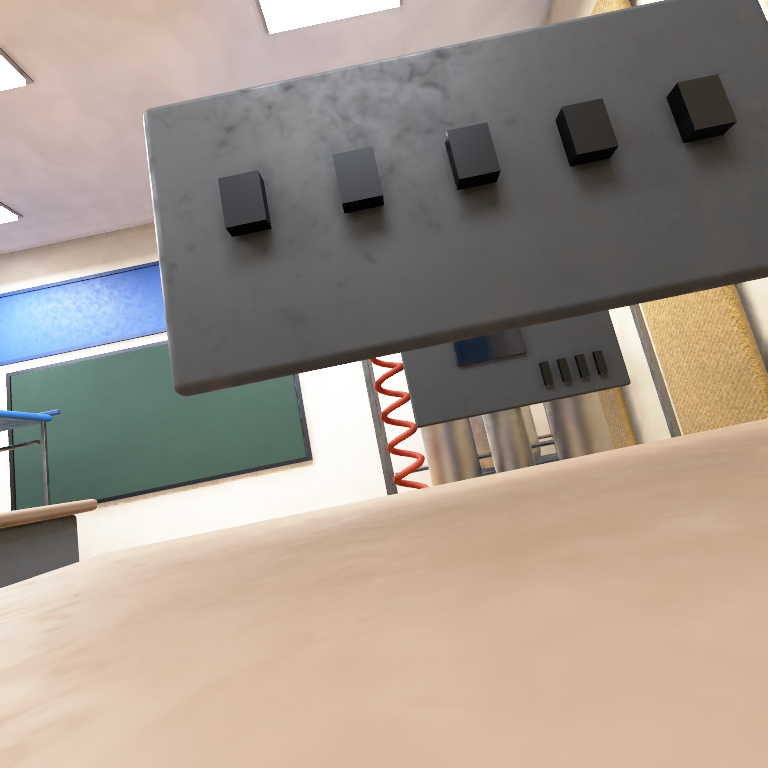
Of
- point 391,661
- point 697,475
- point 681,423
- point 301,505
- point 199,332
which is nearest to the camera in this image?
point 391,661

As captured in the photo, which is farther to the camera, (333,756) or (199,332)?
(199,332)

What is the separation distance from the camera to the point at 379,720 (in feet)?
0.273

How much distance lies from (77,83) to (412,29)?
2431 millimetres

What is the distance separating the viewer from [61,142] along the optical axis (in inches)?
130.51

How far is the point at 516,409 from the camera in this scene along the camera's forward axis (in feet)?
6.002

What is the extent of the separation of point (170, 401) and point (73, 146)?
2.301 meters

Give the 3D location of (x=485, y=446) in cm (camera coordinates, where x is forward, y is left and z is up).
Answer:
(281.0, -70.0, -43.1)

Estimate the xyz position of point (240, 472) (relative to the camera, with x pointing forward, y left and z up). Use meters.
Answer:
(3.959, 1.394, -0.860)

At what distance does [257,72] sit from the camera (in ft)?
10.076

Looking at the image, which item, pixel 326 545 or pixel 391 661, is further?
pixel 326 545

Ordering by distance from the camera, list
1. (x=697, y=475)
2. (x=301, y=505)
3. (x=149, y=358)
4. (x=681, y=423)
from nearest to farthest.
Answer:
(x=697, y=475), (x=681, y=423), (x=301, y=505), (x=149, y=358)

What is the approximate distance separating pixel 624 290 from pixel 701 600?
559 mm

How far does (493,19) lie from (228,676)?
13.563 ft

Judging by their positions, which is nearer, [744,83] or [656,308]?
[744,83]

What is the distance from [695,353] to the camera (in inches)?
87.02

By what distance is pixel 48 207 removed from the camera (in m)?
3.967

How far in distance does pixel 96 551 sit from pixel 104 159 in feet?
11.833

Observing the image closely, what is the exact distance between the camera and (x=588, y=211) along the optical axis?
589mm

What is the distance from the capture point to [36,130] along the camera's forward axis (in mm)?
3172

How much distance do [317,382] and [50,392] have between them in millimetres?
2743

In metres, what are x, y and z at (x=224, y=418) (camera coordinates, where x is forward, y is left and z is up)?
(4.049, 1.585, -0.343)

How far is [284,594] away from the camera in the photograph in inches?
7.31
